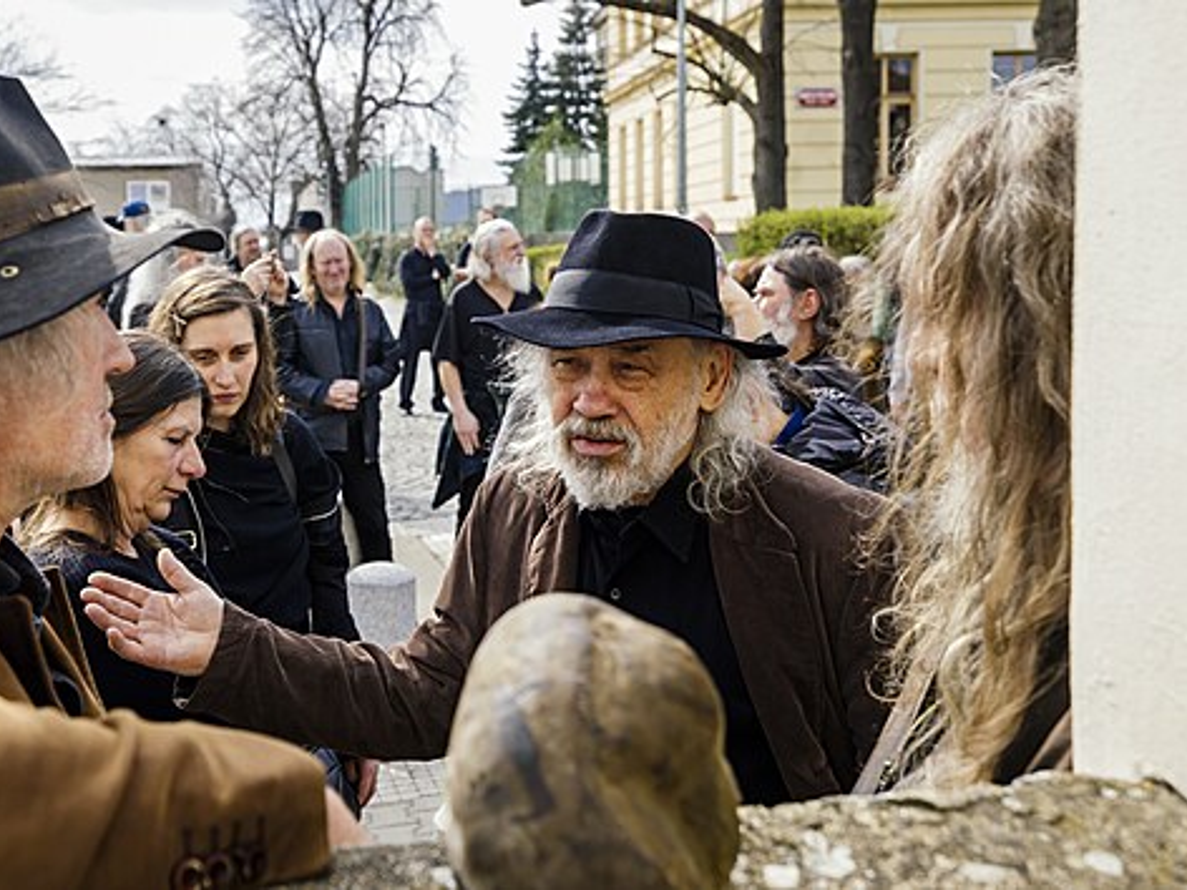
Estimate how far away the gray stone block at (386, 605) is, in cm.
544.1
